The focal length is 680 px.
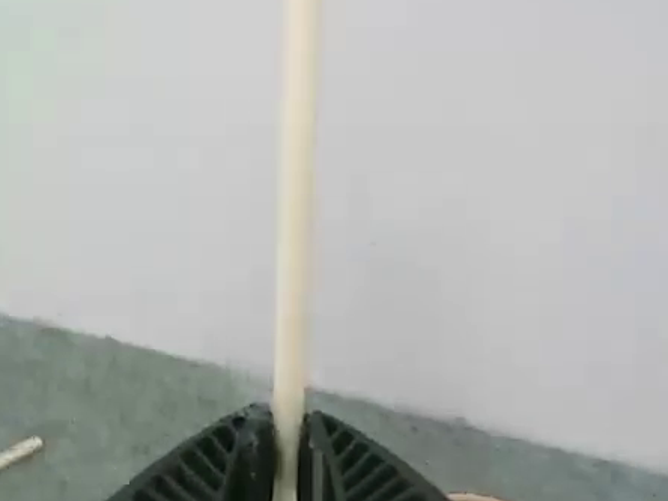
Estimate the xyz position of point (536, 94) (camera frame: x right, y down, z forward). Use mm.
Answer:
(114, -88, 394)

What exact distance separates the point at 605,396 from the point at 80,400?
378mm

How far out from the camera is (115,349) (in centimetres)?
49.0

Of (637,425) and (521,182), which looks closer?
(521,182)

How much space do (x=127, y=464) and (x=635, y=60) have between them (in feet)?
1.226

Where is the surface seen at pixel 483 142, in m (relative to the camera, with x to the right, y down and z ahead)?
(0.089, -0.064, 0.413)

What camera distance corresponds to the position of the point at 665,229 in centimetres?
43.5

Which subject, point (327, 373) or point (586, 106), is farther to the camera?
point (327, 373)

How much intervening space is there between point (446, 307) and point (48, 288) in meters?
0.286

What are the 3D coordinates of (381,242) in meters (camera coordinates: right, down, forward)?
(0.032, -0.005, 0.455)

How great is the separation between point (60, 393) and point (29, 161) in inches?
6.03

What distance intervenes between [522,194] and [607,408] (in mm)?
199

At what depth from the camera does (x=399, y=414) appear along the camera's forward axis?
1.655 ft

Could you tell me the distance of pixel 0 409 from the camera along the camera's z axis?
425 mm

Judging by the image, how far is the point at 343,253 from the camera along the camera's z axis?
46.1cm

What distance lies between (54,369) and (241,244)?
0.156 meters

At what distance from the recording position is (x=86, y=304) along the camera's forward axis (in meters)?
0.495

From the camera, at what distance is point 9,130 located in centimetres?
42.7

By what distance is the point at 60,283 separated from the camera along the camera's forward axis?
48.7cm

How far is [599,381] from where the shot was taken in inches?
19.92
